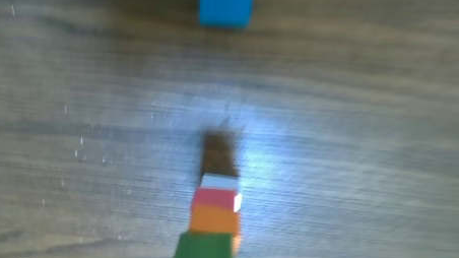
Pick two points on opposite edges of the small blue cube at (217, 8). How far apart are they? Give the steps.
True size ~ 2.8 cm
Edge pixels: (198, 8), (252, 8)
Size in pixels = 252 - 198 = 54 px
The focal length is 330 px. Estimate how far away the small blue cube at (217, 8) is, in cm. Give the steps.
Depth = focal length * true size / size in pixels = 330 * 2.8 / 54 = 17.1 cm
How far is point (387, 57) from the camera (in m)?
0.20
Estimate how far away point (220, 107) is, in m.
0.22
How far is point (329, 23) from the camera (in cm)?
19.4
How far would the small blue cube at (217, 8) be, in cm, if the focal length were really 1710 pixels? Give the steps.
Depth = focal length * true size / size in pixels = 1710 * 2.8 / 54 = 88.7 cm
